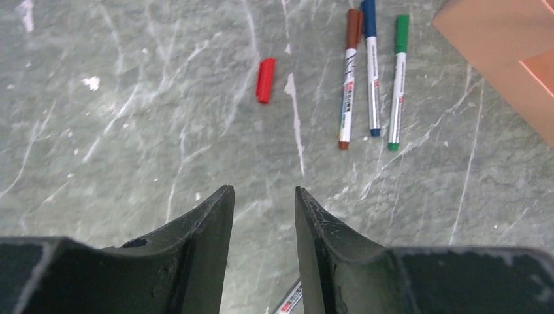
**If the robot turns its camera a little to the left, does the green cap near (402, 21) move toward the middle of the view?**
No

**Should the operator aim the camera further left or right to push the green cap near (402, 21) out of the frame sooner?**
Left

